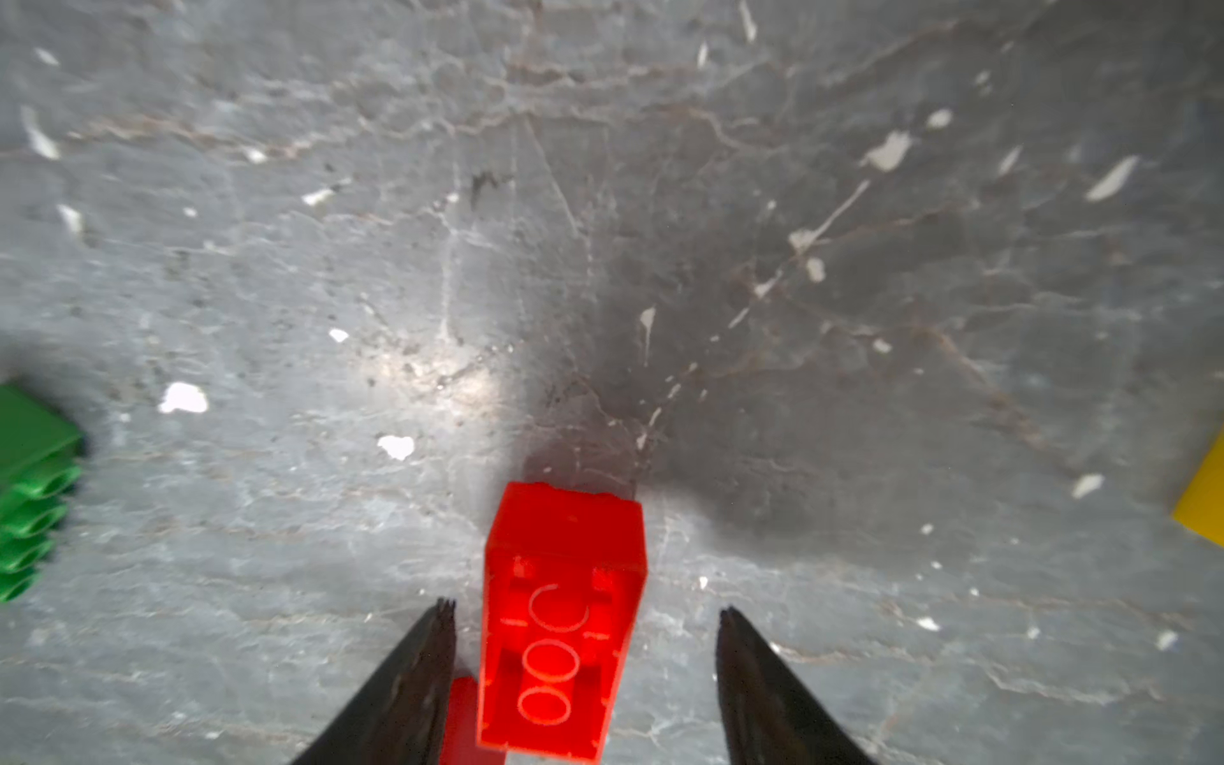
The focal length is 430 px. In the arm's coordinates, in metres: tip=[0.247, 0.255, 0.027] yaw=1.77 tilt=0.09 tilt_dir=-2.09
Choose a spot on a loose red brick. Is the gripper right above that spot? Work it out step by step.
Loose red brick: at (562, 630)
Going straight down, the gripper lands at: (592, 629)
Offset right in the picture ~ -0.006 m
Offset up in the picture ~ 0.004 m
Picture right, in the arm's axes = (cos(yaw), sin(yaw)) = (cos(1.77), sin(1.77)) = (-0.198, 0.980)
Picture up, in the arm's axes = (-sin(yaw), cos(yaw)) = (-0.980, -0.198)
Move = offset right * picture right + offset up * picture up = -0.006 * (-0.198, 0.980) + 0.004 * (-0.980, -0.198) = (-0.003, -0.007) m
Target = tip + move = (0.247, 0.255) + (-0.003, -0.007) = (0.244, 0.248) m
Length of the move = sqrt((-0.003)**2 + (-0.007)**2) = 0.008 m
Lined up (within 0.02 m)? 0.008 < 0.02, so yes
